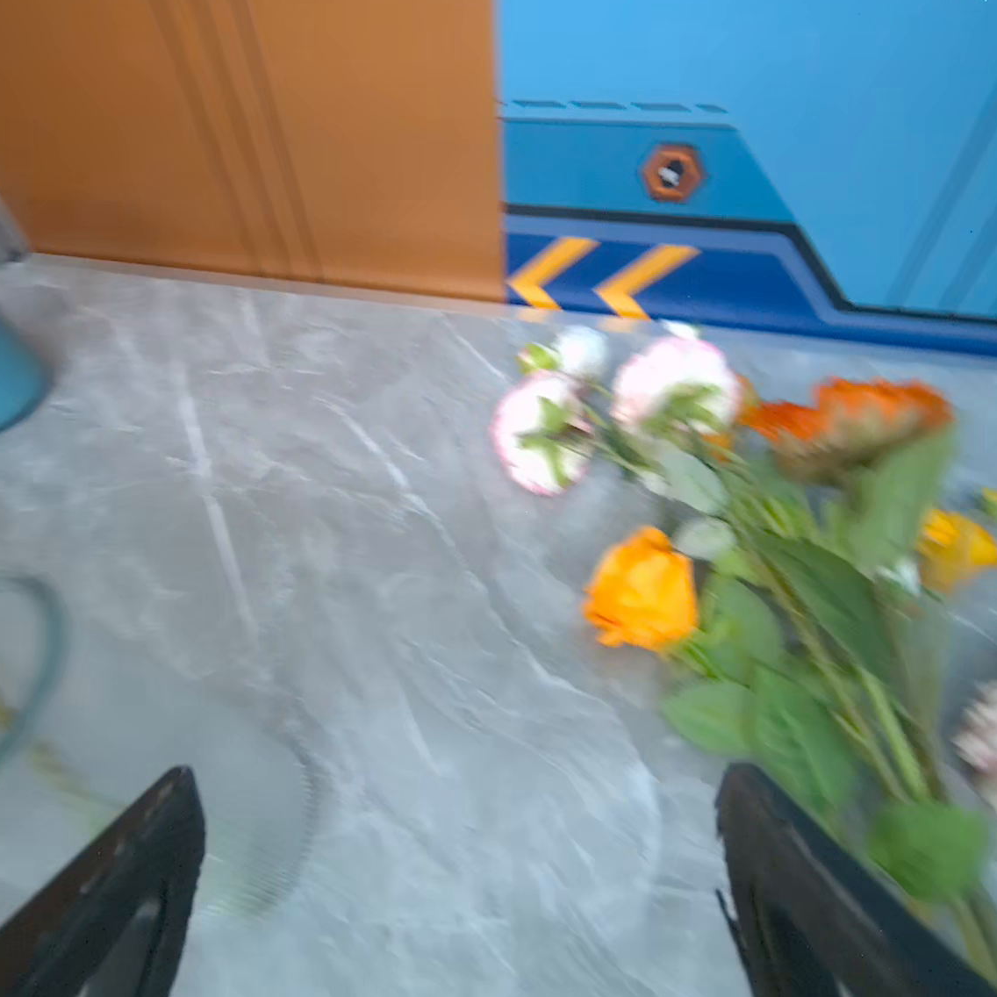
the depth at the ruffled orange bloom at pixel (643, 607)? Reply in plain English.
It's about 12.5 inches away.
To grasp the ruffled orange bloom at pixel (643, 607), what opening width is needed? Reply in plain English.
2.5 inches or so.
